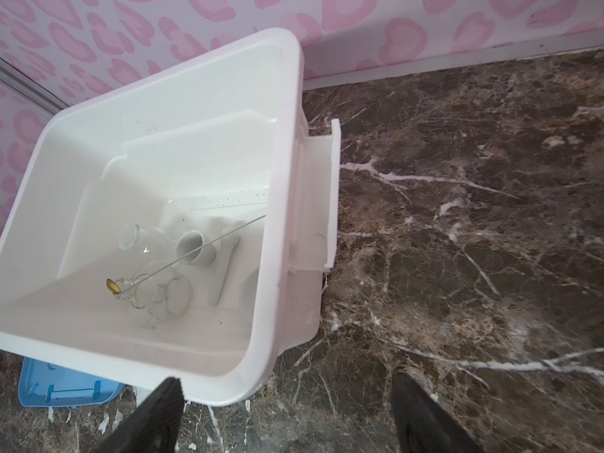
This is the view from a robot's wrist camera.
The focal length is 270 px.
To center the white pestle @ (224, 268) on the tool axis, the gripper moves 76mm left and 105mm down.
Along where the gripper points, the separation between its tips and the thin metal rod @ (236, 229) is 275mm.
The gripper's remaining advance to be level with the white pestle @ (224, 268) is 240mm.
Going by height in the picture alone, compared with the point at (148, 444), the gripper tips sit higher.
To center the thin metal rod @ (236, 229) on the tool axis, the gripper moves 63mm left and 67mm down.
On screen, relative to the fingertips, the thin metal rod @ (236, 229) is higher.
